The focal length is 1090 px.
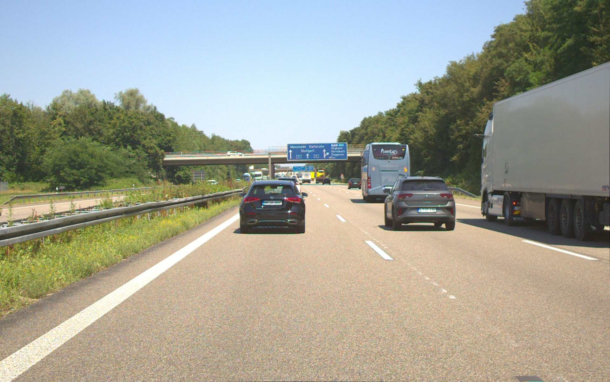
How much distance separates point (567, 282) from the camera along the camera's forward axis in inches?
628

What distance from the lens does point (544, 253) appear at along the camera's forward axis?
21825 millimetres

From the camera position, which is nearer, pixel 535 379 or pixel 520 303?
pixel 535 379

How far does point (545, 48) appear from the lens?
3130 inches

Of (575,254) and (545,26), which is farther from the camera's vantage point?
(545,26)

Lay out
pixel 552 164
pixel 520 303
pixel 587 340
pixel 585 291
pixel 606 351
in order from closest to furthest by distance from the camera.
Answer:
pixel 606 351 < pixel 587 340 < pixel 520 303 < pixel 585 291 < pixel 552 164

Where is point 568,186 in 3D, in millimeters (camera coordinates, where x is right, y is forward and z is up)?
(6696, 27465, 17)

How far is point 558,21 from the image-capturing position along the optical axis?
220 ft

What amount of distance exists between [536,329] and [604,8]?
175ft

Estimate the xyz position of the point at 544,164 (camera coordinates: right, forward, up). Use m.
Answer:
(6.71, 30.23, 0.63)

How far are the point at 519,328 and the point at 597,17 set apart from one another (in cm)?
5780

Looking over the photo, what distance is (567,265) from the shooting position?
18.9m

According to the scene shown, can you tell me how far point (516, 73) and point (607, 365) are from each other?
70.9m

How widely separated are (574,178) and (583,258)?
668cm

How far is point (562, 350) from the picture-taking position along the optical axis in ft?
32.1

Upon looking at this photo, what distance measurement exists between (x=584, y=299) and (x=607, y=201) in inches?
441

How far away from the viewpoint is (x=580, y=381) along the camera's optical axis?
8155 mm

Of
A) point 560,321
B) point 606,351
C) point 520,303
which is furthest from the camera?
point 520,303

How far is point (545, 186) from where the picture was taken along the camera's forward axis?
98.6 feet

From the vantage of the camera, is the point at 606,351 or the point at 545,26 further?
the point at 545,26

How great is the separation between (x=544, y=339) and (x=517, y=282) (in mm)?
5627

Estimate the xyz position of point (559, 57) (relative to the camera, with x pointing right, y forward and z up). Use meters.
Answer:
(16.99, 72.09, 8.49)

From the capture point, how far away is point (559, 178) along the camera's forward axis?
28.5m
